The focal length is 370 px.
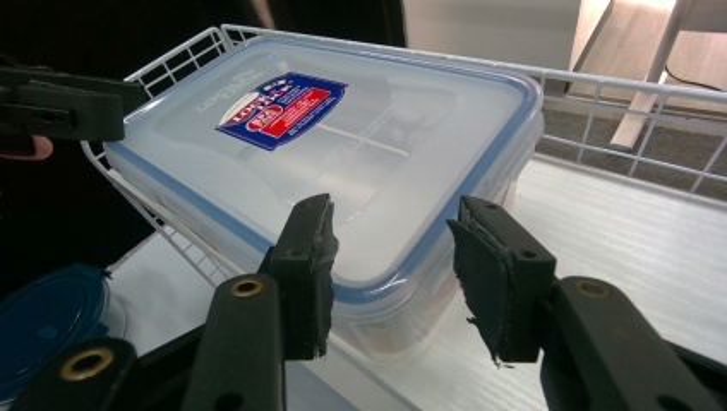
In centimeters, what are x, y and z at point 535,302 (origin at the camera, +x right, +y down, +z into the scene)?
(3.5, 2.0, 7.5)

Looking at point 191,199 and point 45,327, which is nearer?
point 191,199

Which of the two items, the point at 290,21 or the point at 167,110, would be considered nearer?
the point at 167,110

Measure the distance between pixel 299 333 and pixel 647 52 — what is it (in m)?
2.124

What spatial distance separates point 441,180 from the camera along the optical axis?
13.6cm

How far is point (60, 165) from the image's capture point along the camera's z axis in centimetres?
92.8

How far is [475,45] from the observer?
1.662 m

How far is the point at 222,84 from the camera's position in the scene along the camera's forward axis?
21.8cm

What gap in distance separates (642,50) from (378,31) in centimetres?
122.4

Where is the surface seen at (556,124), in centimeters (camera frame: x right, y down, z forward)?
(77.3, -32.4, 148.1)

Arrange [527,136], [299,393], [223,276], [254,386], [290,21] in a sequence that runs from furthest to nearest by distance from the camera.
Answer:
[290,21], [223,276], [299,393], [527,136], [254,386]

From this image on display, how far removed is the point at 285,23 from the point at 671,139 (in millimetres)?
1447

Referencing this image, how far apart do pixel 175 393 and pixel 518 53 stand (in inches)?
71.20

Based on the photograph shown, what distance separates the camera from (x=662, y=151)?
50.42 inches

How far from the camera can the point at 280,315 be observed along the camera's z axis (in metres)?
0.062

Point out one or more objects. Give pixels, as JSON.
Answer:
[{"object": "box", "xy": [343, 146]}]

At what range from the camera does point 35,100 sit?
0.579 feet

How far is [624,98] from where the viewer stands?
147.3cm
